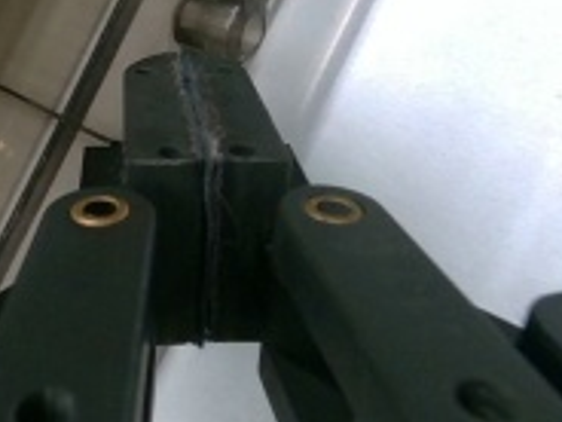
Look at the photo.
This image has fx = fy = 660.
Input: Find the depth of the surface at (206, 22). In mm, please.
Output: 100 mm.
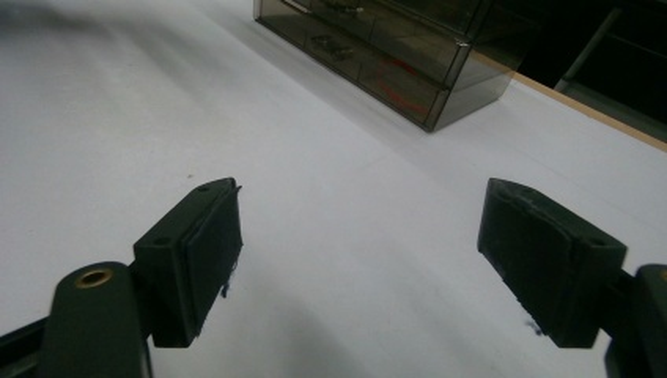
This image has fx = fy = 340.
Input: Find the depth of the box at (386, 48). In mm, please.
Output: 258 mm.
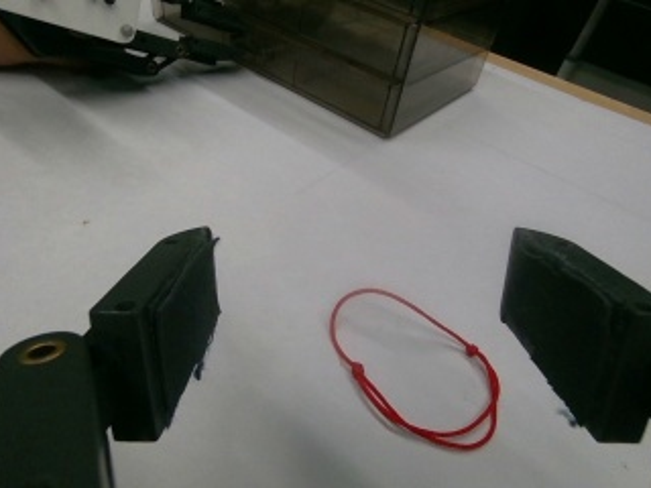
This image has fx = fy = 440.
Input: Find the depth of the box at (352, 49). In mm, please.
Output: 257 mm.
